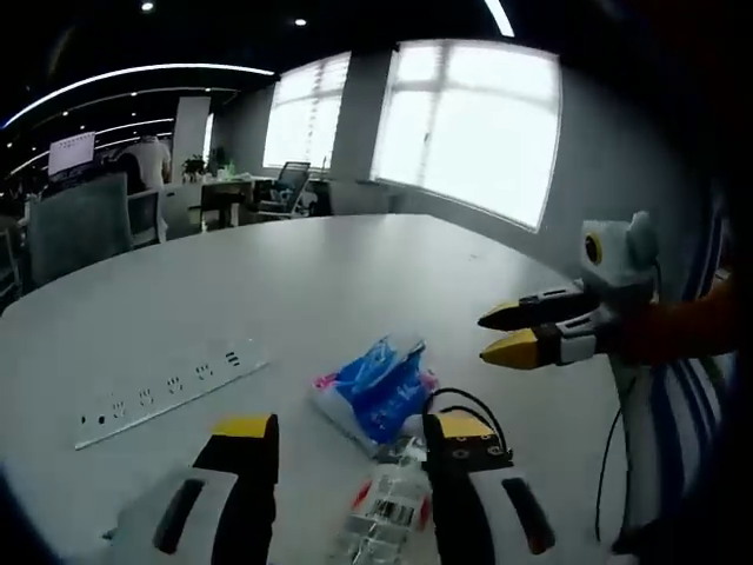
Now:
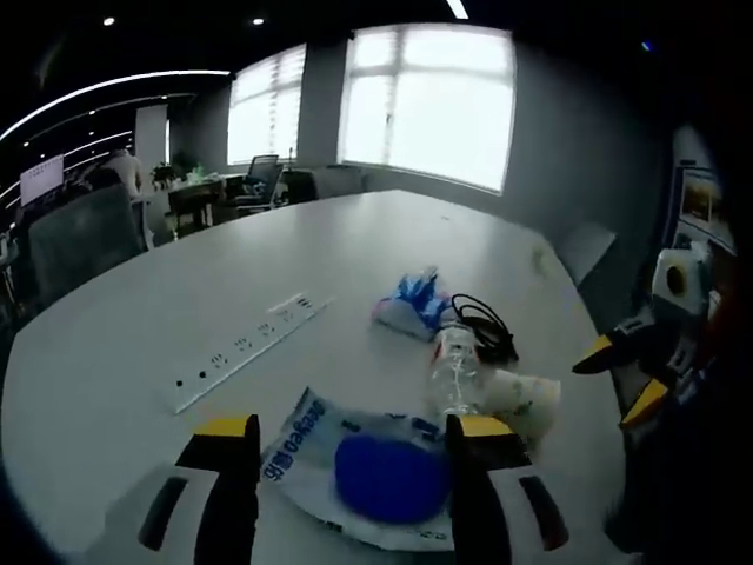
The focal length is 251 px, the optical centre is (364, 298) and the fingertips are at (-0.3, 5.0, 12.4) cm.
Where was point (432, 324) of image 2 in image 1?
[386, 433]
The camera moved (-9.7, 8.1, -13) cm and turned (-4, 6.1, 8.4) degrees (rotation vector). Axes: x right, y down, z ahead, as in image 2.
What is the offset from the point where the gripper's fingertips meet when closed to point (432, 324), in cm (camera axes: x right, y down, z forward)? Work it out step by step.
In image 1: (386, 433)
Lens distortion: too large to triangulate
Estimated depth ≈ 35.0 cm
Right of the camera ≈ 9.7 cm
Down from the camera ≈ 3.7 cm
From the fingertips = (right, down, depth) - fingertips = (9.7, 3.7, 35.0) - (-0.3, 5.0, 12.4) = (10.0, -1.3, 22.6) cm
Is that point where the fingertips would close? no
